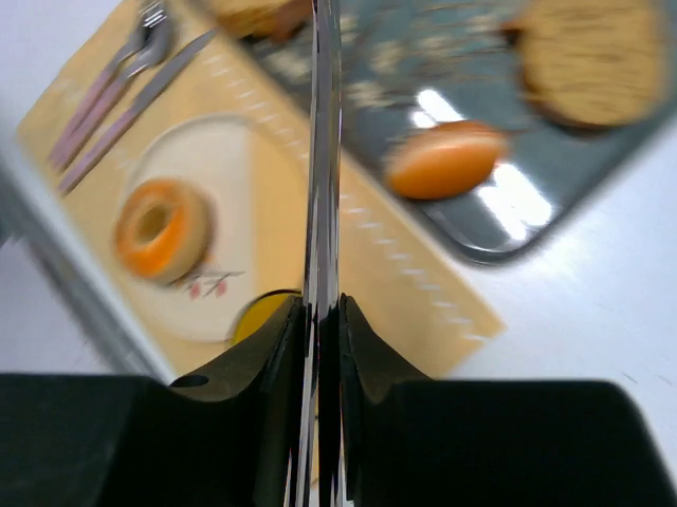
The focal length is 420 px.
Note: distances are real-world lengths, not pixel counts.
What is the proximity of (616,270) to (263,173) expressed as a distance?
0.287 meters

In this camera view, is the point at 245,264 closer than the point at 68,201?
Yes

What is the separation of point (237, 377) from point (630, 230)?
31.2cm

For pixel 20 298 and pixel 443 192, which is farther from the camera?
pixel 20 298

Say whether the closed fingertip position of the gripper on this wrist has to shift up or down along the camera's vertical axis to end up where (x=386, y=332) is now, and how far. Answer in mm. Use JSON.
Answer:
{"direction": "down", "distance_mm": 42}

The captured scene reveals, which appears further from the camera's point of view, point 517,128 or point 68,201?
point 68,201

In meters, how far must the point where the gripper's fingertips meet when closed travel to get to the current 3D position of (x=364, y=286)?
0.194

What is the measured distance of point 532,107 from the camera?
0.305 m

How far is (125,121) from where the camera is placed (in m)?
0.414

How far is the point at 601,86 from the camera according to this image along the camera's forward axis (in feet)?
0.887

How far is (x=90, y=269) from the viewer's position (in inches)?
16.97

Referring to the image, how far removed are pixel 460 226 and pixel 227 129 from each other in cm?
22.6

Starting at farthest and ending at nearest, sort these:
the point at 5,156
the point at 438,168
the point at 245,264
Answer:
the point at 5,156
the point at 245,264
the point at 438,168

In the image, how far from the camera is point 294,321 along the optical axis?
116 mm

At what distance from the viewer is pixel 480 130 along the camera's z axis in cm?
27.3

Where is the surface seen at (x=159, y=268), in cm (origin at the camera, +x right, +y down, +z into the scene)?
(-15.2, 0.8, 34.8)

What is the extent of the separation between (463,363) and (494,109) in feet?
0.643

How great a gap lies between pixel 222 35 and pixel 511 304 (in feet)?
1.157

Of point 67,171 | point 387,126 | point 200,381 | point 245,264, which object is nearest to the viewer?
point 200,381

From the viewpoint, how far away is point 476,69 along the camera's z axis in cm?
31.7

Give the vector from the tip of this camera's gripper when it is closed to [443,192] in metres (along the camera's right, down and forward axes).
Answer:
(0.082, -0.065, 0.150)

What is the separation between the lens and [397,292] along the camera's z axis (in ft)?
1.093

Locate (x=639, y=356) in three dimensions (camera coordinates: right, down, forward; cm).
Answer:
(21.0, 6.8, 28.6)

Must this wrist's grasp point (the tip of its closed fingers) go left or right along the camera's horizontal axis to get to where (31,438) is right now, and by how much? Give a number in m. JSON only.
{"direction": "left", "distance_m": 0.017}

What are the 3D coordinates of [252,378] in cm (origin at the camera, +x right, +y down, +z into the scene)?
(-1.6, 2.2, 7.6)

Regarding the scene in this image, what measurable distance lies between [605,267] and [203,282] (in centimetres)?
32.6

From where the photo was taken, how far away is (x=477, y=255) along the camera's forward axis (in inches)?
12.39
